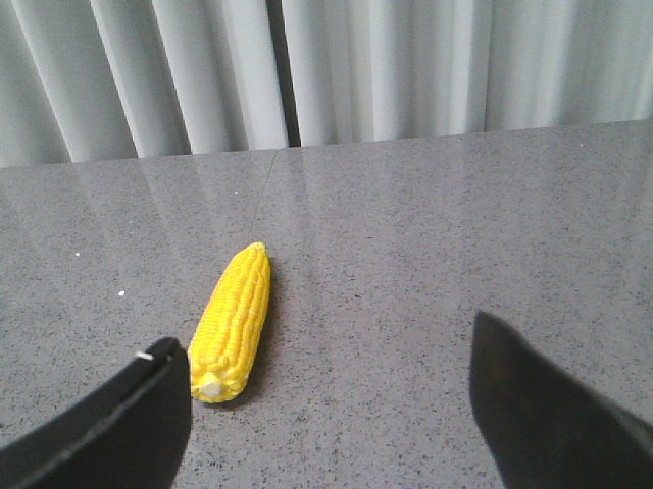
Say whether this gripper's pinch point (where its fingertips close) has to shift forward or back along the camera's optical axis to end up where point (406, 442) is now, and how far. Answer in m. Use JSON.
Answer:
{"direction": "forward", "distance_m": 0.210}

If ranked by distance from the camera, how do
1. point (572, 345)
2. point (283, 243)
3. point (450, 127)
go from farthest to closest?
point (450, 127) > point (283, 243) > point (572, 345)

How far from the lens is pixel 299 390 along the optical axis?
371 millimetres

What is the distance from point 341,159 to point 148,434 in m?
0.64

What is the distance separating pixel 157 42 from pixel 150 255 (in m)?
0.35

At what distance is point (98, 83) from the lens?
75.6 centimetres

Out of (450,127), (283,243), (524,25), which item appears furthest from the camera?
(450,127)

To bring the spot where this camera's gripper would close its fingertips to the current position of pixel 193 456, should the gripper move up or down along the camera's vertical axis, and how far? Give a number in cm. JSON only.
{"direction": "down", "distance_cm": 11.6}

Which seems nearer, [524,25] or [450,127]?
[524,25]

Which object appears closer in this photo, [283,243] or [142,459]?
[142,459]

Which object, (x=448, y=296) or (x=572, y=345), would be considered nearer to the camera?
(x=572, y=345)

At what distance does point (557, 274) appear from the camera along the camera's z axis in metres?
0.45

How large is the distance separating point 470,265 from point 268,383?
8.69 inches

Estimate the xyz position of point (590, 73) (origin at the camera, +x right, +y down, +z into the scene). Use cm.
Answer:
(37.3, -22.2, 70.9)

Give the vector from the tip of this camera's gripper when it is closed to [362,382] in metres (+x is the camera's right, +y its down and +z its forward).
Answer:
(0.026, 0.079, 0.255)

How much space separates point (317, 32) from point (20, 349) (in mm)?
518

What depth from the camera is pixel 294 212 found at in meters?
0.60

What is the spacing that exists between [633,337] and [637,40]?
0.48 metres

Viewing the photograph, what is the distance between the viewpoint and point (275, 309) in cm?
45.2

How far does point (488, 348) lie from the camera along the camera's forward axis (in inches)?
4.17

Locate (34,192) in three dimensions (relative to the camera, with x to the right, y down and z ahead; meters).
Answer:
(-0.410, -0.058, 0.719)

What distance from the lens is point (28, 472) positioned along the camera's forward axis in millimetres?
66

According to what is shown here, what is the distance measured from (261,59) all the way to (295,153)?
138 mm

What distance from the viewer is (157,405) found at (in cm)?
9.6

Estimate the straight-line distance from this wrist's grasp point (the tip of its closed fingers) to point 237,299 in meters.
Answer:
0.29

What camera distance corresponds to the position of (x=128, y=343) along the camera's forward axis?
429 mm

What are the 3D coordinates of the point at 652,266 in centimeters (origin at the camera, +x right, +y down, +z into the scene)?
(29.2, 3.0, 45.0)
